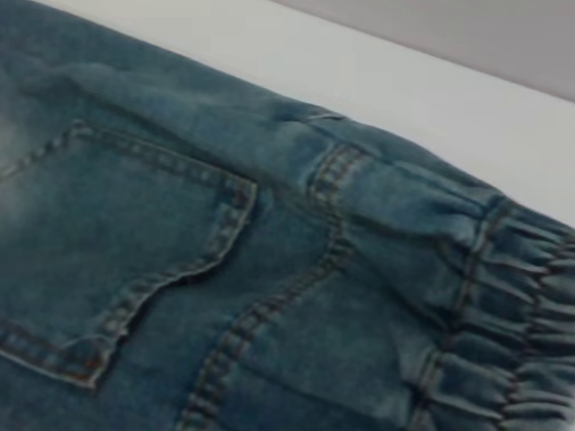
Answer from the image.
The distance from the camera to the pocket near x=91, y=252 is 31 centimetres.
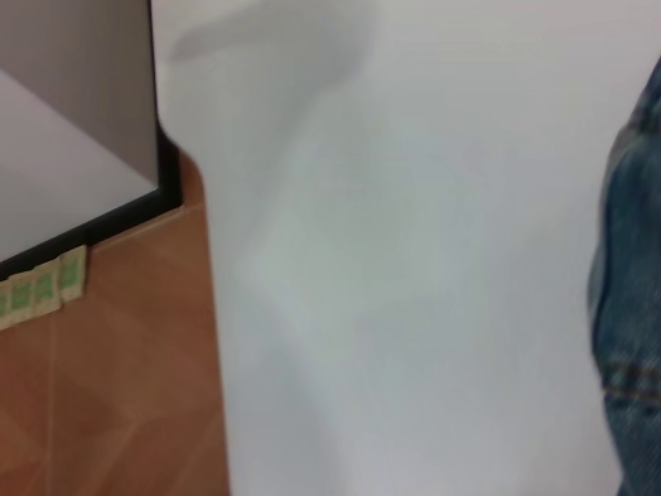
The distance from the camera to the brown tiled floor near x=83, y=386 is 131 centimetres.
